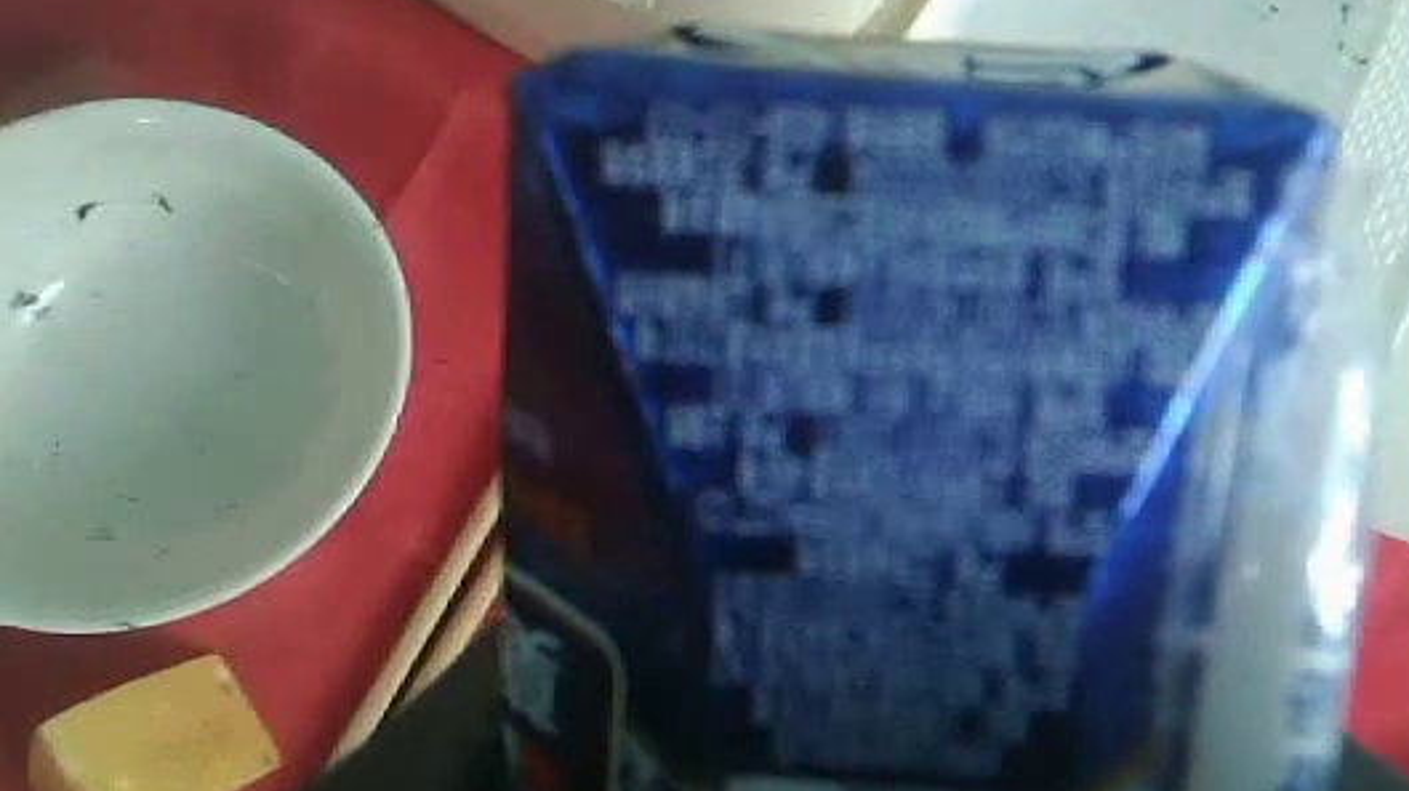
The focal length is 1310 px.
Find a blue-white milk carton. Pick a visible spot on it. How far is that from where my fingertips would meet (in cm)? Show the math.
Where the fingertips would meet: pixel (863, 684), depth: about 12.0 cm
Blue-white milk carton: pixel (906, 374), depth: about 6.5 cm
Ahead = object depth - fingertip depth = 6.5 - 12.0 = -5.5 cm
Right of the fingertips: about 0.1 cm
Down from the fingertips: about -3.1 cm
Straight-line distance = sqrt(ahead^2 + right^2 + down^2) = sqrt((-5.5)^2 + 0.1^2 + (-3.1)^2) = 6.3 cm
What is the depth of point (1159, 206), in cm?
6.4
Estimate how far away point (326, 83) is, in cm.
38.9
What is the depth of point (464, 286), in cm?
38.2
